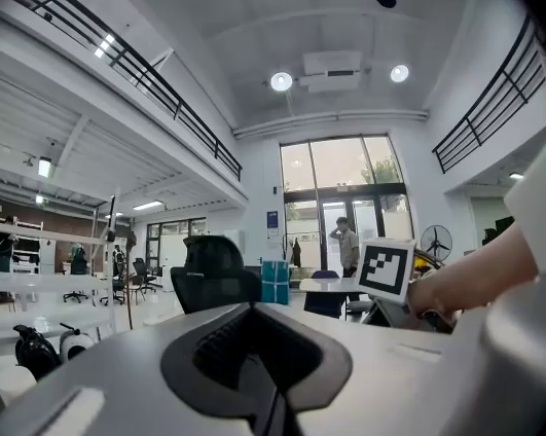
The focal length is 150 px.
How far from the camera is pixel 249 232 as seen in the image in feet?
14.301

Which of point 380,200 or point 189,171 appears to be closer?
point 189,171

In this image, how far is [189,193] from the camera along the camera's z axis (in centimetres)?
382.7

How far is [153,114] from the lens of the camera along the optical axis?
1.390m

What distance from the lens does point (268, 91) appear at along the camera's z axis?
13.423 feet

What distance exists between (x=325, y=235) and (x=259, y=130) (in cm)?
371.4

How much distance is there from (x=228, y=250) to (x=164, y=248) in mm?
6242

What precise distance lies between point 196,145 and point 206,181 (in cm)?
68.0

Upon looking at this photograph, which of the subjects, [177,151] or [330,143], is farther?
[330,143]

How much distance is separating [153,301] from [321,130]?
22.679ft

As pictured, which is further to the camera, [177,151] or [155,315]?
[155,315]

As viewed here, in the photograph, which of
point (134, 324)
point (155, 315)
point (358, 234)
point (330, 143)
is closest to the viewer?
point (134, 324)

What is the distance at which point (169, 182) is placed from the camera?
2832mm

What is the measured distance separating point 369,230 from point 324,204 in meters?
1.456

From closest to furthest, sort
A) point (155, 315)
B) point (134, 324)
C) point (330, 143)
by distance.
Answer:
point (134, 324) < point (155, 315) < point (330, 143)

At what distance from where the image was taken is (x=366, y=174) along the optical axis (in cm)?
424.6

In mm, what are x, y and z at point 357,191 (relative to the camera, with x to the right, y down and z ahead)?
(2396, -758, 4199)

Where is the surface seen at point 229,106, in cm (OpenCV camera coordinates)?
(-120.7, -338.2, 402.9)

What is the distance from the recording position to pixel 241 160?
4.875 metres

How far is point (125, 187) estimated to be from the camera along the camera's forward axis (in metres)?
2.879

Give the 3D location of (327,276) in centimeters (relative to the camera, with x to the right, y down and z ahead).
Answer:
(74.0, 76.6, 196.2)

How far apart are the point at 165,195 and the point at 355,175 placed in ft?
17.886

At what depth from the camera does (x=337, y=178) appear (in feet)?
14.358
